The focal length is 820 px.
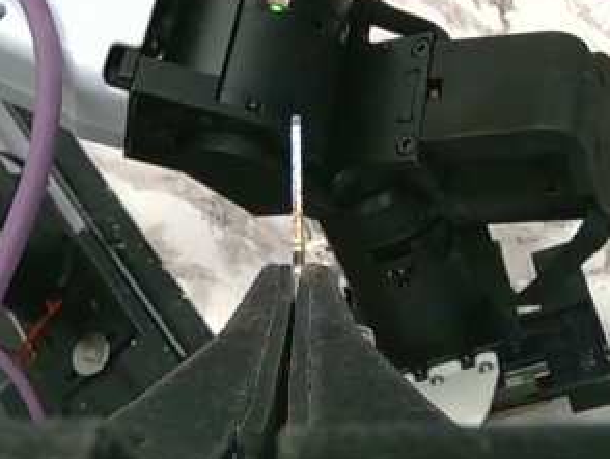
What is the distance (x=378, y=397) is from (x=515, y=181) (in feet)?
0.624

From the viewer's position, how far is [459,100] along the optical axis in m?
0.254

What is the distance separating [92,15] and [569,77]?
14.4 centimetres

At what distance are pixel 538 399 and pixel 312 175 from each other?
0.143 meters

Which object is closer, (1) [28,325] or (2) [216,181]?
(2) [216,181]

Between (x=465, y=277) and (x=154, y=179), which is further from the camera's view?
(x=154, y=179)

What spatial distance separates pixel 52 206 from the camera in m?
0.648

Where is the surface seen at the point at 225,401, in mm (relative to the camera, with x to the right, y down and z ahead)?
(-8, 18, 87)

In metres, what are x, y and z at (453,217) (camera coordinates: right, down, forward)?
(0.051, -0.005, 0.281)

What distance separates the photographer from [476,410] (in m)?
0.312

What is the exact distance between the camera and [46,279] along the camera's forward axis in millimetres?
603

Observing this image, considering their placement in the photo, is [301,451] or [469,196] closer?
[301,451]

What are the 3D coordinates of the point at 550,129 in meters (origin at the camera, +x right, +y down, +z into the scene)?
(0.073, -0.030, 0.237)

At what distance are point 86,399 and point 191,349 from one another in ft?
0.273

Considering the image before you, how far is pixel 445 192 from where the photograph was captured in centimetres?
27.0

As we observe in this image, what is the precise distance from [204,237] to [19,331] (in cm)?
16.1

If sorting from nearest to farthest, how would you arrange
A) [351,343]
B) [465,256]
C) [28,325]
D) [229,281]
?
[351,343] < [465,256] < [229,281] < [28,325]

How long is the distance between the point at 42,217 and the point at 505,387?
41.2cm

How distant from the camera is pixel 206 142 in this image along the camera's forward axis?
0.245m

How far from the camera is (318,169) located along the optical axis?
261 millimetres

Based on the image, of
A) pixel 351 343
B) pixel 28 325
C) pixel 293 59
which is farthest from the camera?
pixel 28 325

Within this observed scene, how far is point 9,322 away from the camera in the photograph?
2.053ft

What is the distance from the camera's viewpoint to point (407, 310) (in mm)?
311
